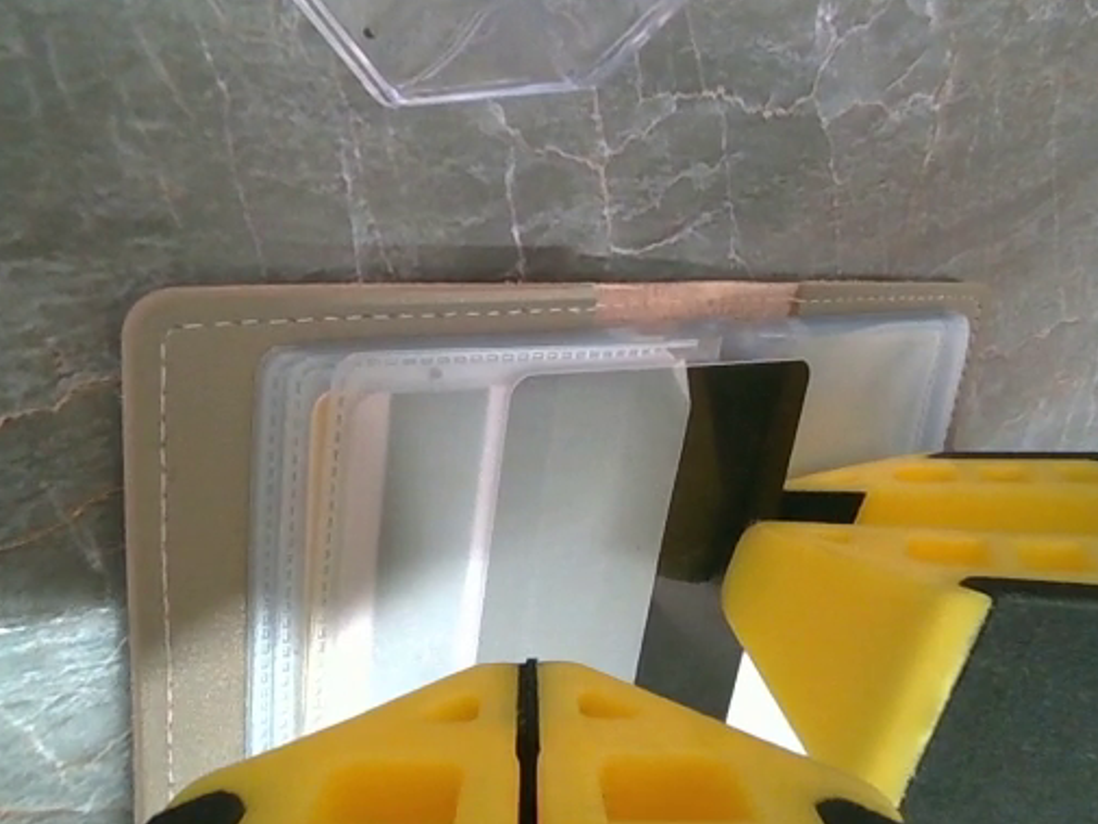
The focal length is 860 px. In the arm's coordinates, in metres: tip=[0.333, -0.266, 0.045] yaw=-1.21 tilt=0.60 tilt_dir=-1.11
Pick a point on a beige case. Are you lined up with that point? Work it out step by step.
Beige case: pixel (194, 340)
Spot straight below the gripper: (421, 591)
Gap right in the picture ≈ -0.022 m
Gap up in the picture ≈ 0.039 m
Picture right, in the arm's axes = (cos(yaw), sin(yaw)) = (cos(-1.21), sin(-1.21)) = (0.353, -0.936)
Picture up, in the arm's axes = (-sin(yaw), cos(yaw)) = (0.936, 0.353)
Move = gap right × picture right + gap up × picture up = -0.022 × (0.353, -0.936) + 0.039 × (0.936, 0.353) = (0.029, 0.034) m
Target = tip + move = (0.333, -0.266) + (0.029, 0.034) = (0.362, -0.232) m
Length of the move = √(0.029² + 0.034²) = 0.045 m
Lined up (within 0.02 m)? 0.045 ≥ 0.02, so no
